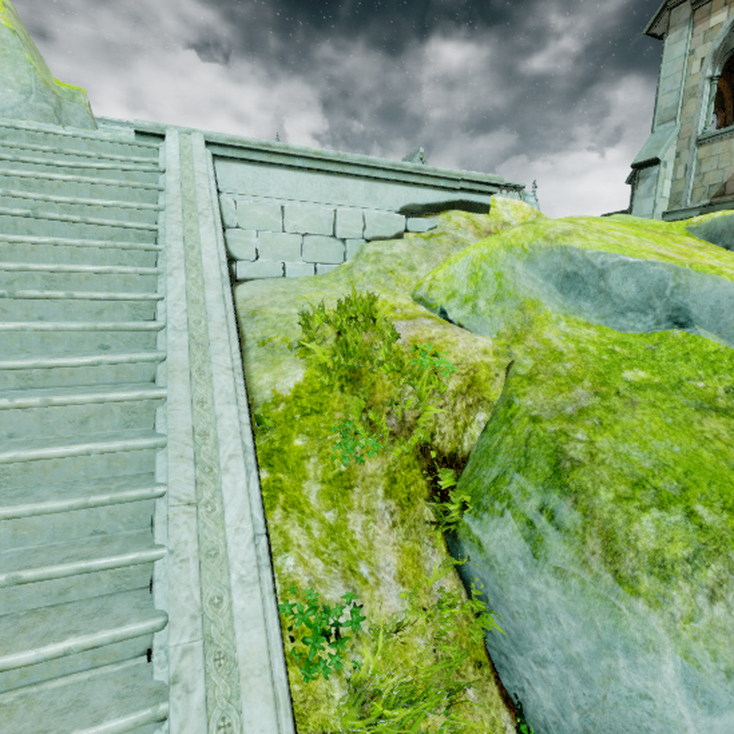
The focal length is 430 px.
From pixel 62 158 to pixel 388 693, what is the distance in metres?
6.70

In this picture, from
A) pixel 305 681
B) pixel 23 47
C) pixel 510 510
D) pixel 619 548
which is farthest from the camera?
pixel 23 47

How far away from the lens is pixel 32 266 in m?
3.90

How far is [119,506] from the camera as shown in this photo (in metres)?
2.76

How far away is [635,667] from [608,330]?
12.5 ft

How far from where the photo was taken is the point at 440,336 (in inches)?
196

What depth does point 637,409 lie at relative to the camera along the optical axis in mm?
3980

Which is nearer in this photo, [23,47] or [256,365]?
[256,365]

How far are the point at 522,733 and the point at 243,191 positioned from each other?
285 inches

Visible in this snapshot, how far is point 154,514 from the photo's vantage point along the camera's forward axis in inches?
109

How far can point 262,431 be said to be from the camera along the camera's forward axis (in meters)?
3.99

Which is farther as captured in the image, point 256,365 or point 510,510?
point 256,365

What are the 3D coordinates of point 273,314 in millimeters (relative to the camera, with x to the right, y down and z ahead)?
(-1147, -633, 5304)

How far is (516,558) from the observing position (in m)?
3.38

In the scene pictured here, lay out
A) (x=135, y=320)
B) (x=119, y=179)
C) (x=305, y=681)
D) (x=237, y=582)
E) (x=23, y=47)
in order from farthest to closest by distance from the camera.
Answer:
(x=23, y=47), (x=119, y=179), (x=135, y=320), (x=305, y=681), (x=237, y=582)

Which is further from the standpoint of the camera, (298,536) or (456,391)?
(456,391)

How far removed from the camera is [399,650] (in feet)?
10.4

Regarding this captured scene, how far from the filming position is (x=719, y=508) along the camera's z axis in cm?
311

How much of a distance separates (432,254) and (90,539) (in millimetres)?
5931

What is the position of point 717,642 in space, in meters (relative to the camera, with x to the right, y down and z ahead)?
(2.21, 1.74, 2.61)

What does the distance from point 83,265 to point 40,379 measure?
4.29 feet

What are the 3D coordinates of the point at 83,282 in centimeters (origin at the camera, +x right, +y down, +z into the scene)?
(-265, -78, 407)

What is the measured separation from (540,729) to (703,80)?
55.2 feet
